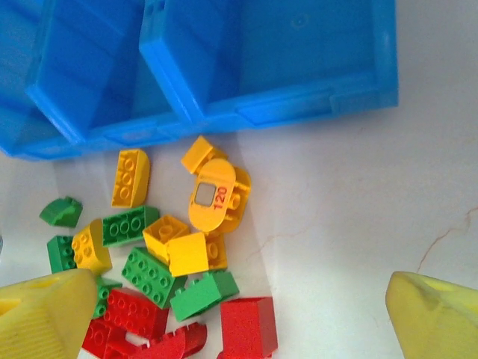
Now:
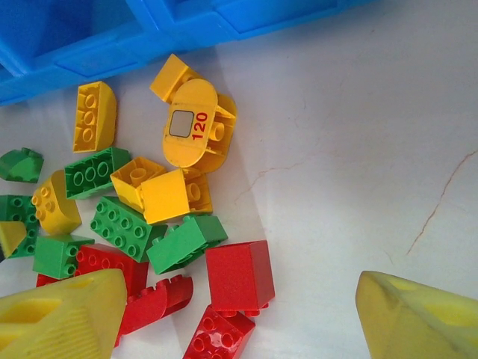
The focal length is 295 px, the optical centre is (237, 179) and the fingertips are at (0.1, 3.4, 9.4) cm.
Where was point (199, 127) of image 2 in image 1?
[220, 199]
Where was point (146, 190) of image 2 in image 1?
[173, 247]
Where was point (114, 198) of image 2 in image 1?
[143, 249]
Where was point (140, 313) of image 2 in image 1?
[160, 354]
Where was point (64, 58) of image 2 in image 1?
[113, 133]
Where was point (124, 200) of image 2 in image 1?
[152, 252]
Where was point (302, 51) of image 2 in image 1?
[306, 141]
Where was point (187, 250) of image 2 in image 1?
[205, 302]
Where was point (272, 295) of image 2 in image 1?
[275, 347]
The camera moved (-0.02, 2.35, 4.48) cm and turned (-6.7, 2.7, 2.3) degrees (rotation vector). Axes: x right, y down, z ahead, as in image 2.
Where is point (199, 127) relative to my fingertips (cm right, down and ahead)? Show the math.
Same point in image 1: (220, 199)
Lens distortion: small
Without the rotation = (220, 199) rotated by (6.7, -2.7, -2.3) degrees = (206, 165)
Disparity in y = 165 - 127 = 38 px
Pixels from centre = 165 - 179 = -14 px
Depth = (focal length · move down - pixels from centre · move ahead) / disparity = (295 · 2.35 - (-14) · 4.48) / 38 = (693.25 - (-62.72)) / 38 = 755.97 / 38 = 19.9 cm
Right of the camera = (x - centre x) · depth / focal length = (199 - 237) · 19.9 / 295 = -2.6 cm
Down from the camera = (y - centre y) · depth / focal length = (127 - 179) · 19.9 / 295 = -3.5 cm
From the fingertips = (right, down, depth) - fingertips = (-2.6, -3.5, 19.9) - (0.1, 3.4, 9.4) = (-2.7, -6.9, 10.5) cm
If I closed now, would that point be between the fingertips? no
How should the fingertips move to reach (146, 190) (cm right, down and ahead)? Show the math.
Same point in image 1: (173, 247)
Lens distortion: small
Without the rotation = (173, 247) rotated by (6.7, -2.7, -2.3) degrees = (162, 215)
Disparity in y = 215 - 190 = 25 px
Pixels from centre = 215 - 179 = 36 px
Depth = (focal length · move down - pixels from centre · move ahead) / disparity = (295 · 2.35 - 36 · 4.48) / 25 = (693.25 - 161.28) / 25 = 531.97 / 25 = 21.3 cm
Right of the camera = (x - centre x) · depth / focal length = (146 - 237) · 21.3 / 295 = -6.6 cm
Down from the camera = (y - centre y) · depth / focal length = (190 - 179) · 21.3 / 295 = 0.8 cm
From the fingertips = (right, down, depth) - fingertips = (-6.6, 0.8, 21.3) - (0.1, 3.4, 9.4) = (-6.7, -2.6, 11.9) cm
If I closed now, would that point be between the fingertips? no
